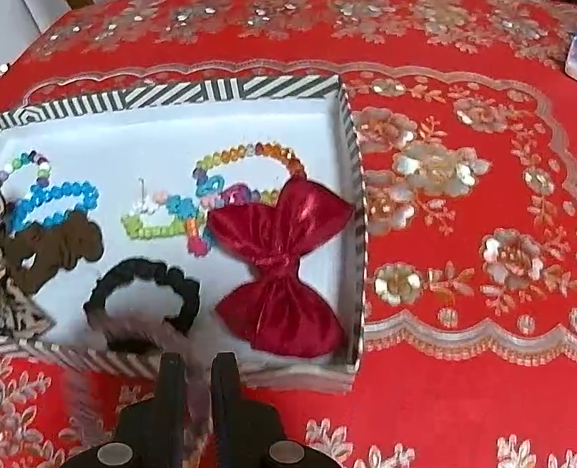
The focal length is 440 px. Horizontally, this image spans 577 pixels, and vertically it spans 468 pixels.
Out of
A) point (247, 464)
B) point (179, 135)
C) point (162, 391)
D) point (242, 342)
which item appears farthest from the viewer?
point (179, 135)

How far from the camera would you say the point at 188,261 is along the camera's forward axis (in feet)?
0.877

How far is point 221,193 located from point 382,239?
11.2 cm

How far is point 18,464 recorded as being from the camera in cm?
18.8

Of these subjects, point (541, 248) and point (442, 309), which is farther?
point (541, 248)

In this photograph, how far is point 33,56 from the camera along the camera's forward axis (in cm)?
50.4

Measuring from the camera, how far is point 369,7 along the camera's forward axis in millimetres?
486

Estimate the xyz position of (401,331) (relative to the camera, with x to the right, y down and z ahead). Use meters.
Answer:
(0.064, 0.052, 0.236)

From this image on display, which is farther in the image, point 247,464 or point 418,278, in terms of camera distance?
point 418,278

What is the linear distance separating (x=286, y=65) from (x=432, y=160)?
0.176 m

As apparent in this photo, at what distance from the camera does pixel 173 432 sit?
8.1cm

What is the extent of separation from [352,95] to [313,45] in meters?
0.100

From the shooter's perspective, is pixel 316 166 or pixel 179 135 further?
pixel 179 135

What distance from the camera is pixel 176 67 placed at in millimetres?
424

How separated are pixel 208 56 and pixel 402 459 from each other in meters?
0.404

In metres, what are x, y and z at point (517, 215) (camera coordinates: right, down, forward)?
(0.163, -0.014, 0.281)

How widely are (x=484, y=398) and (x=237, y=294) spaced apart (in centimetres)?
14.6

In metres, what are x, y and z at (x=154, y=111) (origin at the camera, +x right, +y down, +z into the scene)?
(-0.110, -0.105, 0.350)

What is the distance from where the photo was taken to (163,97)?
340 millimetres

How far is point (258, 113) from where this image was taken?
352mm

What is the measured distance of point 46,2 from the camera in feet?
2.454

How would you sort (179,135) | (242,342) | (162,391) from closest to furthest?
(162,391) → (242,342) → (179,135)

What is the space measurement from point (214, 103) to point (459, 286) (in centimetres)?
23.1
